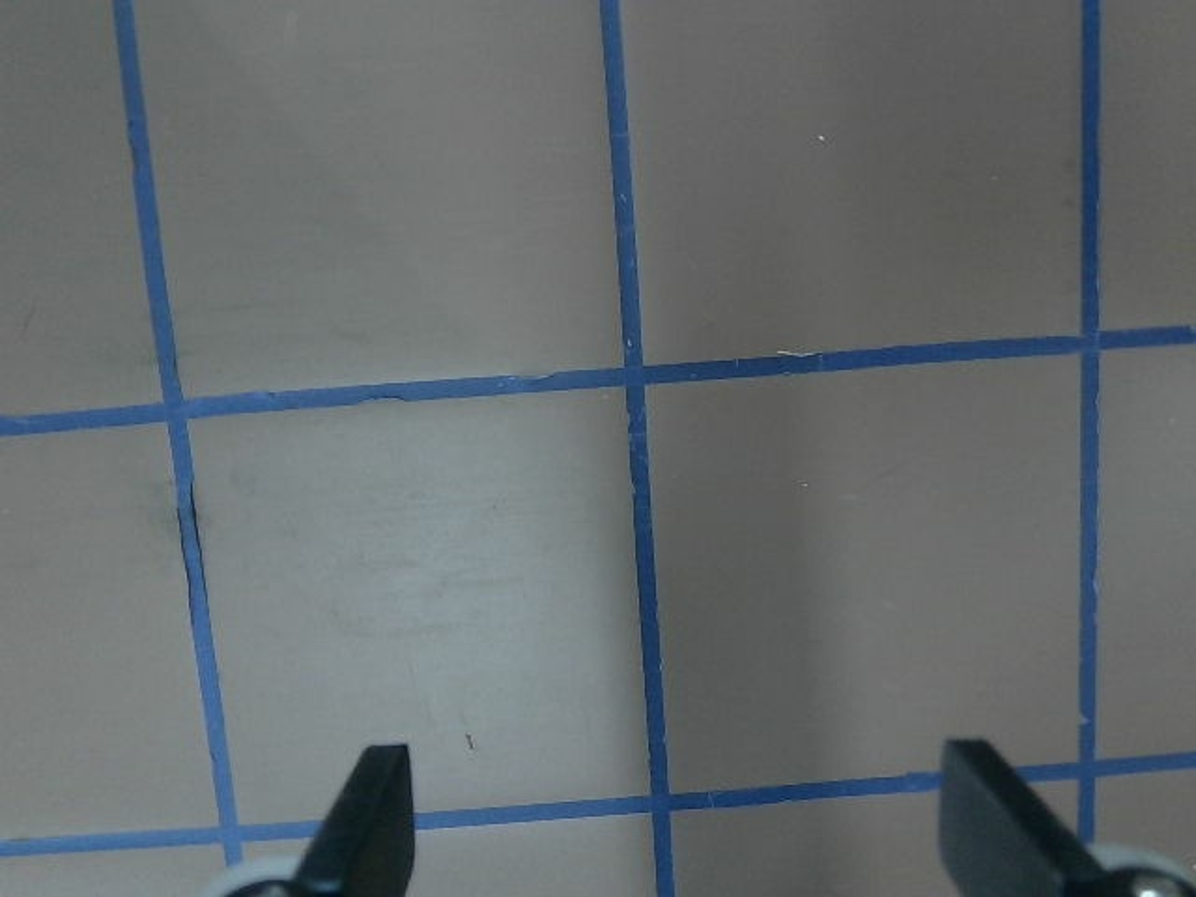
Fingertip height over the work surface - 30.3 centimeters
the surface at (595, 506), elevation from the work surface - 0.0 centimeters
